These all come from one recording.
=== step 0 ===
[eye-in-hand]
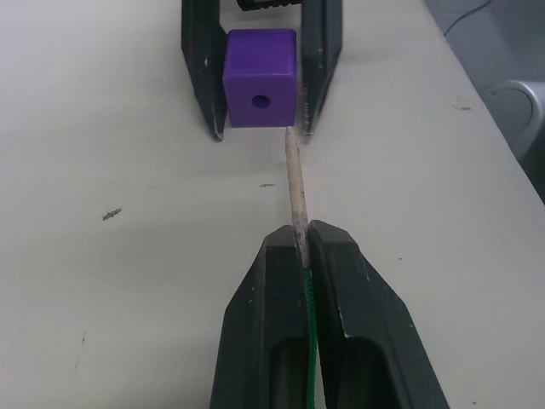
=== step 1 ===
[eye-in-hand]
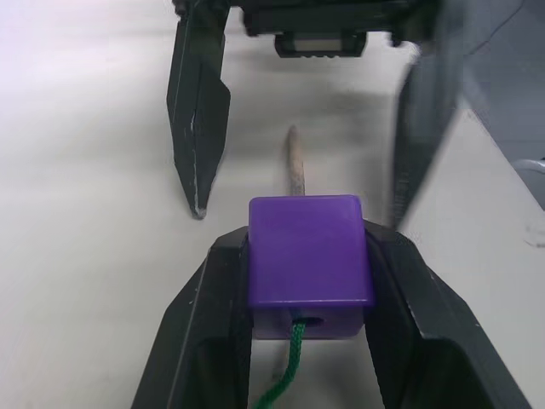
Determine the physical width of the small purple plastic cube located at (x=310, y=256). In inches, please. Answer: I'd estimate 1.1 in.
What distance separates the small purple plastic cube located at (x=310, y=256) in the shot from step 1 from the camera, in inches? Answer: 3.1 in.
